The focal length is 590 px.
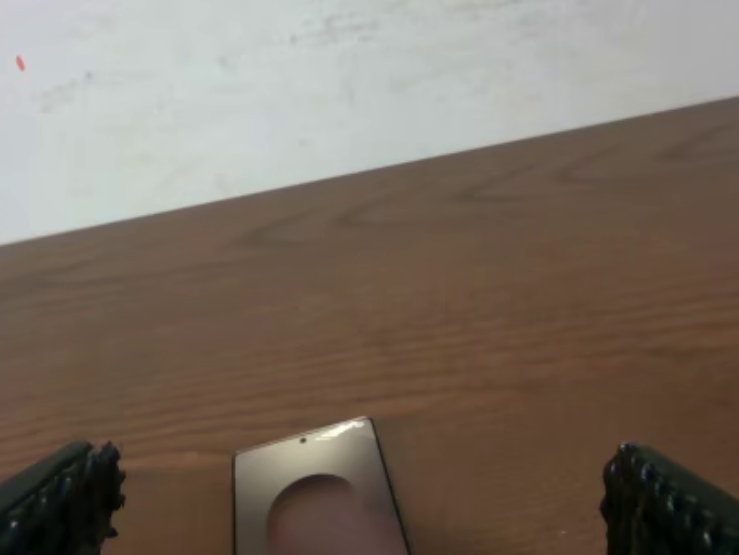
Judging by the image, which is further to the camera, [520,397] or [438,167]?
[438,167]

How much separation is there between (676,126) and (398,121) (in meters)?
0.281

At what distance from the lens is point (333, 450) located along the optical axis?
30.8cm

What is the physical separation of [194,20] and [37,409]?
349 millimetres

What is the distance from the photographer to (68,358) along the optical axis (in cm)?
41.4

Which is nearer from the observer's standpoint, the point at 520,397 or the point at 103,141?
the point at 520,397

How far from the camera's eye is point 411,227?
0.501 m

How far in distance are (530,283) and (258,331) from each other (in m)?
0.191

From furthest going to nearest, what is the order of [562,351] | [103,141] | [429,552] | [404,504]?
1. [103,141]
2. [562,351]
3. [404,504]
4. [429,552]

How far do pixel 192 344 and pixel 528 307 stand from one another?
0.748ft

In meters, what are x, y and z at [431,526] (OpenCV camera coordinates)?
(0.028, 0.112, 0.269)

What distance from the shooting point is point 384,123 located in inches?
23.63

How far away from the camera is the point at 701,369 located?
0.323 meters

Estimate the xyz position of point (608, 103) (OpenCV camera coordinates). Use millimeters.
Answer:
(258, -189, 639)

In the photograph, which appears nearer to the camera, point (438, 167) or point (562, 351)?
point (562, 351)

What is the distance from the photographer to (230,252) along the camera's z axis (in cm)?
50.9

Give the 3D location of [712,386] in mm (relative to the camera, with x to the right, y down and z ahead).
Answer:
(180, 57, 313)

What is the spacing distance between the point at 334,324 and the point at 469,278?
10.3cm

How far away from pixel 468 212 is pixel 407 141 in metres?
0.142

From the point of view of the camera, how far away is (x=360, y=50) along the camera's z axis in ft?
1.834

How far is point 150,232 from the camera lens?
568 millimetres

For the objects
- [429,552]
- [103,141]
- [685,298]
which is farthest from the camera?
[103,141]

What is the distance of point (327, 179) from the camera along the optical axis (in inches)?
24.18
